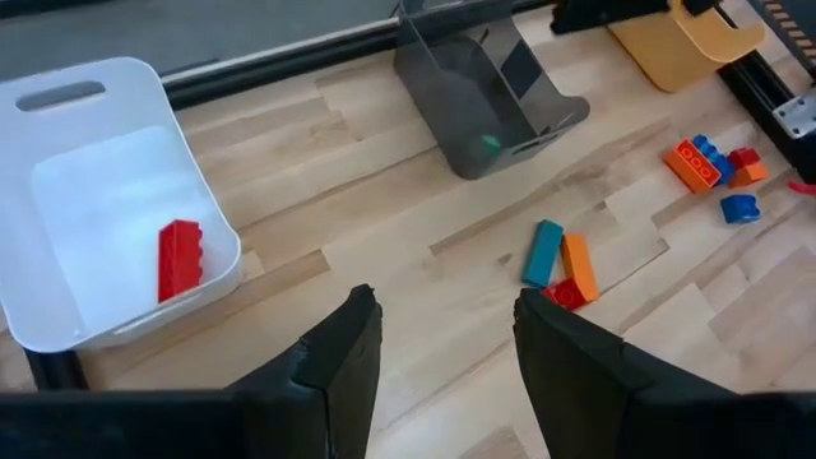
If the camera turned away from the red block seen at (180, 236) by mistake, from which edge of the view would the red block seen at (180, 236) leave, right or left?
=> Left.
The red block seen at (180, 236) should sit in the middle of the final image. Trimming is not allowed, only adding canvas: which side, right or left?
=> Left.
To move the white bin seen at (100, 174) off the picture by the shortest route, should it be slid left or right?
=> Left.
